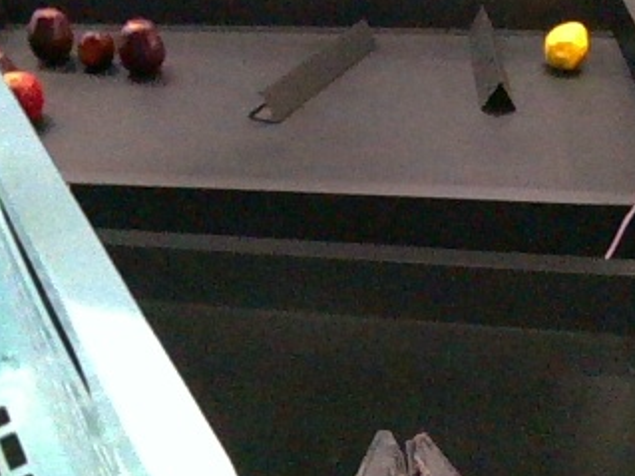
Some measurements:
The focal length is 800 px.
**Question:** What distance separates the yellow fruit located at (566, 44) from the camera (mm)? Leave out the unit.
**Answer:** 1248

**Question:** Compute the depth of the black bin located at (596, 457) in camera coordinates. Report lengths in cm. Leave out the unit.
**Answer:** 62.4

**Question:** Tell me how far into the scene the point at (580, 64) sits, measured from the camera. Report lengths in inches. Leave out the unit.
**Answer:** 50.3

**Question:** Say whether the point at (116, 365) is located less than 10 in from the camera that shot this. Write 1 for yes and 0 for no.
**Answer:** 1

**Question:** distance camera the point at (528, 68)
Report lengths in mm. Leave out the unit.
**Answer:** 1280

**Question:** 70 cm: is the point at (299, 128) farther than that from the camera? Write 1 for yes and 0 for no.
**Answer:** 1

